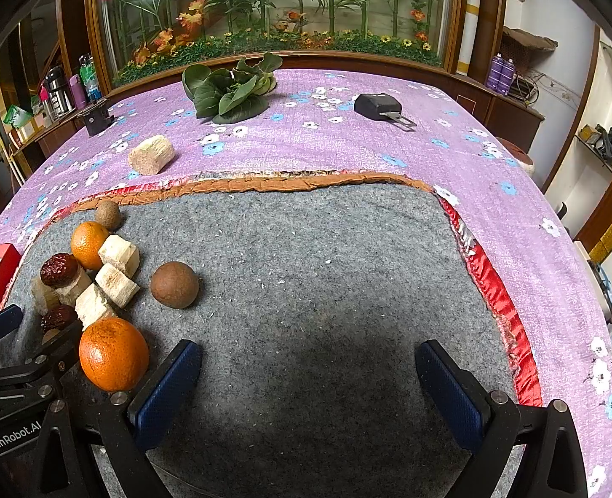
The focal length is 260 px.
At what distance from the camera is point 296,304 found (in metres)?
0.12

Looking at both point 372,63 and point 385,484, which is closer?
point 385,484

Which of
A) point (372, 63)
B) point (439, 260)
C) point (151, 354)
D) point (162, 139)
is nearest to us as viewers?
point (151, 354)

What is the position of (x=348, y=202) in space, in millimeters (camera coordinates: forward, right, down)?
(168, 28, -31)

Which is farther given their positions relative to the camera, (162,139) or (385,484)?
(162,139)

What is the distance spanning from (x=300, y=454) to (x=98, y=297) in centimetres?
11.7

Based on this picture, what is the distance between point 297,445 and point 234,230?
0.12 meters

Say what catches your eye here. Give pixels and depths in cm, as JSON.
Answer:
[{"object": "lone brown fruit", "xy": [174, 285], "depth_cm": 10.6}]

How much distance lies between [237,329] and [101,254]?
98 millimetres

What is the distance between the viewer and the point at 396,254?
0.463 feet

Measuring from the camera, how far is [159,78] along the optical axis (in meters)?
0.94

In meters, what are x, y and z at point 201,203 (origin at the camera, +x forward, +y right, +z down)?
(0.169, -0.072, -0.033)

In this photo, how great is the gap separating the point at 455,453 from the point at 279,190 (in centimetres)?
18.3

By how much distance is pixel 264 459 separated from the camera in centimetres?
7.7

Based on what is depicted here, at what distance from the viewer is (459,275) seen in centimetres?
12.9

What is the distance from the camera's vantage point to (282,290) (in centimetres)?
12.9

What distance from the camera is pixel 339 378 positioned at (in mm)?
100

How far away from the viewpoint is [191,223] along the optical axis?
0.16 m
